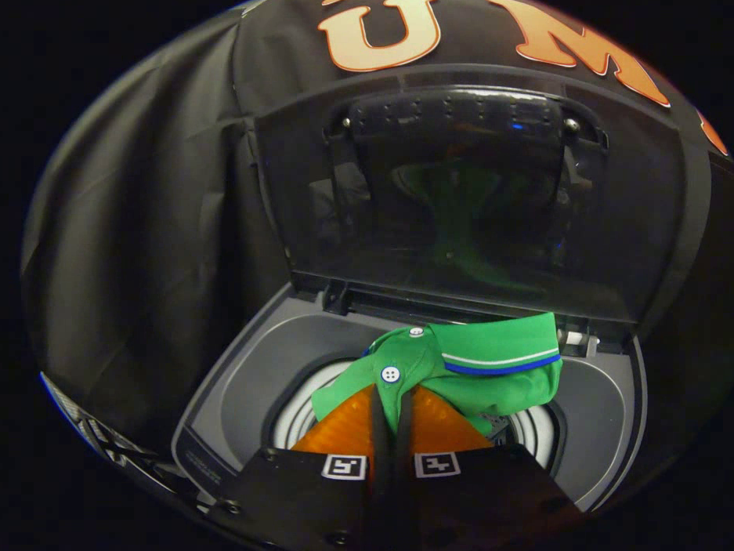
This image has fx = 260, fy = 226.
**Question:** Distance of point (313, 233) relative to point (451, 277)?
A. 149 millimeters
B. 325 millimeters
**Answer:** A

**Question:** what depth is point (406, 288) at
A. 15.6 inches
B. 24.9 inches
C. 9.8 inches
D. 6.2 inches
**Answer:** C

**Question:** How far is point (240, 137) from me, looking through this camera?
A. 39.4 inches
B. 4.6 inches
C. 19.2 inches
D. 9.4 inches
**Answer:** C

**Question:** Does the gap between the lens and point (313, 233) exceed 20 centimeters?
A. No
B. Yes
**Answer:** B

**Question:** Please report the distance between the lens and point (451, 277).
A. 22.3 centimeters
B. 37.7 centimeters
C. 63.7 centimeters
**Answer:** A

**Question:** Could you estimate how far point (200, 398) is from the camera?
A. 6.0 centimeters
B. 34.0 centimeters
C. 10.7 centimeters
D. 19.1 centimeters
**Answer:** D

